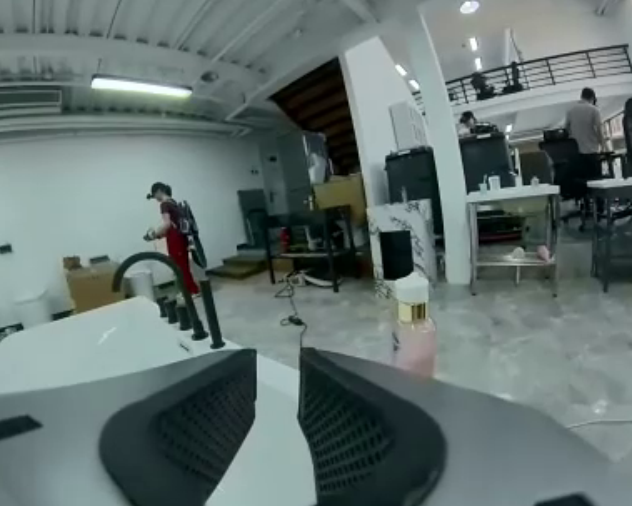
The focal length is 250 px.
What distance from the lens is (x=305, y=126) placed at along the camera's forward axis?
3978 millimetres

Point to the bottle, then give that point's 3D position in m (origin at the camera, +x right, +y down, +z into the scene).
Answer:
(411, 328), at (0.110, 0.087, 0.287)

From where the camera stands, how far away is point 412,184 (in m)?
2.572

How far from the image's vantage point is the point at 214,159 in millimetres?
4144

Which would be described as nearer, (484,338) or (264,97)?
(484,338)

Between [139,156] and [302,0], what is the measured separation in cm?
310.9

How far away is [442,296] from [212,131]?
418.3 centimetres

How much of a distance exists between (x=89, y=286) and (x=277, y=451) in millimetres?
2945

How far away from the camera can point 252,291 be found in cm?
294.5

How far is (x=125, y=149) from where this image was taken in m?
2.936

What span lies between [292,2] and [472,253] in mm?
2762

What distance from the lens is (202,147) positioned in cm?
394.9

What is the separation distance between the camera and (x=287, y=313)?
88.05 inches

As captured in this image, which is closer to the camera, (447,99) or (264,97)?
(447,99)

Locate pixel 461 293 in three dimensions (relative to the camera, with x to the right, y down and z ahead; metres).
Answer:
(1.230, 0.351, 2.044)

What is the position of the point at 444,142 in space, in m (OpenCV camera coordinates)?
(1.167, -0.947, 2.041)

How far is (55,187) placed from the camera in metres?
2.215

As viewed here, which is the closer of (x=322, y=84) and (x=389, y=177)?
(x=389, y=177)
